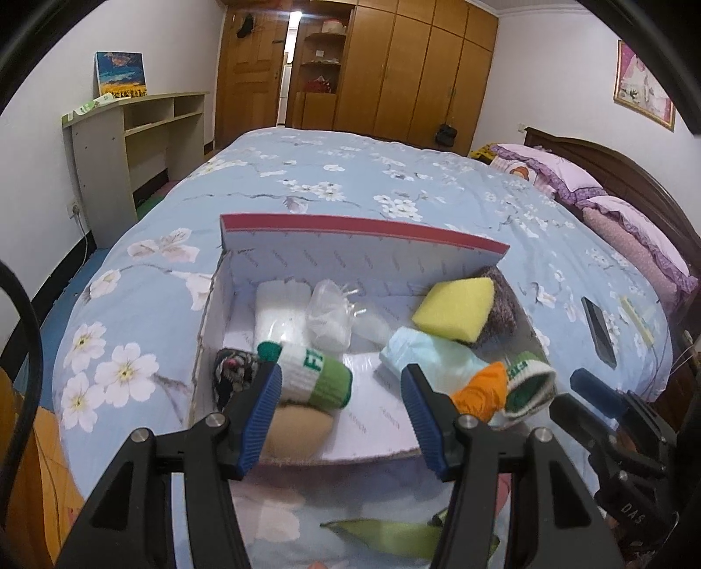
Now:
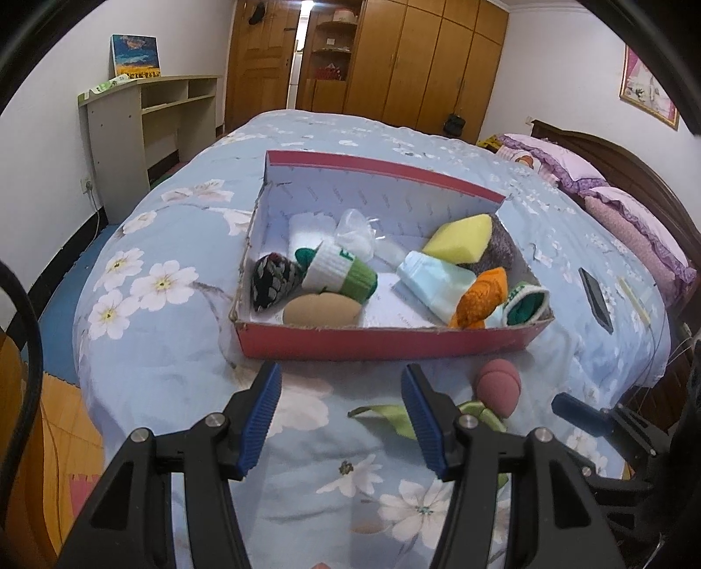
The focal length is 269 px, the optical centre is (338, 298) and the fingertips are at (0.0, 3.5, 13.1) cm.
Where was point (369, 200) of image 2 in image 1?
[348, 262]
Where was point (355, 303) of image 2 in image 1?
[325, 416]
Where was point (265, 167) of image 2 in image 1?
[222, 234]
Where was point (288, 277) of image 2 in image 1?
[251, 378]
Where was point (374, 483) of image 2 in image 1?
out of view
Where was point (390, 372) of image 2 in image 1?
[366, 479]
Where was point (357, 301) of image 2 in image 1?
[327, 414]
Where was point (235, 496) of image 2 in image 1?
out of view
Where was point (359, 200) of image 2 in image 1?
[336, 263]
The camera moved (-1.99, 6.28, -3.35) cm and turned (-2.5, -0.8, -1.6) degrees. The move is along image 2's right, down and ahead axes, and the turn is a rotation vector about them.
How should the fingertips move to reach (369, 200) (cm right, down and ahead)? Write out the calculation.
Same point in image 1: (348, 262)
Lens distortion: too large to triangulate
Estimated depth ≈ 27.6 cm
Right of the camera ≈ 3.4 cm
Down from the camera ≈ -10.7 cm
From the fingertips = (right, down, depth) - fingertips = (3.4, -10.7, 27.6) - (0.0, 3.5, 13.1) = (3.4, -14.2, 14.5) cm
Would closing now pinch that exact spot? no
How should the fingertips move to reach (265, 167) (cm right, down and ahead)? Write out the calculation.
Same point in image 1: (222, 234)
Lens distortion: too large to triangulate
Estimated depth ≈ 23.1 cm
Right of the camera ≈ -7.0 cm
Down from the camera ≈ -12.6 cm
From the fingertips = (right, down, depth) - fingertips = (-7.0, -12.6, 23.1) - (0.0, 3.5, 13.1) = (-7.0, -16.1, 10.0) cm
Would closing now pinch that exact spot? no
